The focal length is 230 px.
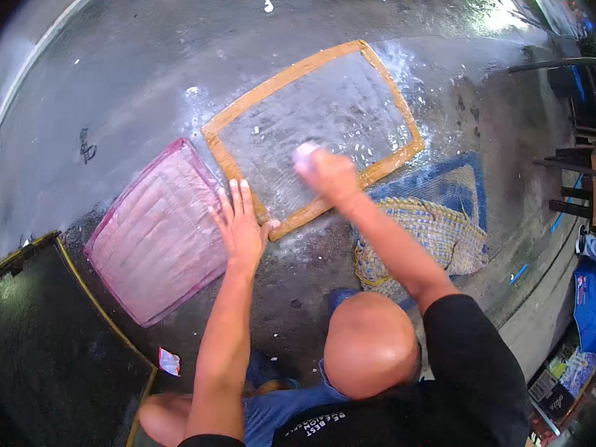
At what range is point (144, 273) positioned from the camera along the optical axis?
1.705 ft

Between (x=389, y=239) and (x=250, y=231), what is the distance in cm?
26.8

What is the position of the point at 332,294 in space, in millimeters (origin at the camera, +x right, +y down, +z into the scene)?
(95, 195, 606)

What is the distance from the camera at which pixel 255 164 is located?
48.0cm

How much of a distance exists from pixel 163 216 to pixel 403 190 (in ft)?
1.984

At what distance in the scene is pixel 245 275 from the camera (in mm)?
395

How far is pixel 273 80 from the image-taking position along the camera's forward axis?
17.31 inches

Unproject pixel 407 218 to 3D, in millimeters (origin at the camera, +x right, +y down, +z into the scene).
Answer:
(285, -12, 551)

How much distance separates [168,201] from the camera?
0.483 meters

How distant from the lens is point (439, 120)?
0.499 m

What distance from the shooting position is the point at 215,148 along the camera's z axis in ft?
1.529

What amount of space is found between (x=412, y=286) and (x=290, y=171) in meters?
0.342

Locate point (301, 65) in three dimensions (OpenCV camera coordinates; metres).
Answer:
(0.006, -0.365, 0.438)

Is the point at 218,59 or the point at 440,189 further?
the point at 440,189

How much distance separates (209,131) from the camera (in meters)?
0.452

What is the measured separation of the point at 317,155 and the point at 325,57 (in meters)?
0.257

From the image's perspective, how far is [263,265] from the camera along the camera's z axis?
561 millimetres

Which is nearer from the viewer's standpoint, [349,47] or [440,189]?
[349,47]

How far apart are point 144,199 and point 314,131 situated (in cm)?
43.9

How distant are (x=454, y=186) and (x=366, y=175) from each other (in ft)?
0.971

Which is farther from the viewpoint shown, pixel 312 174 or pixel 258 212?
pixel 258 212
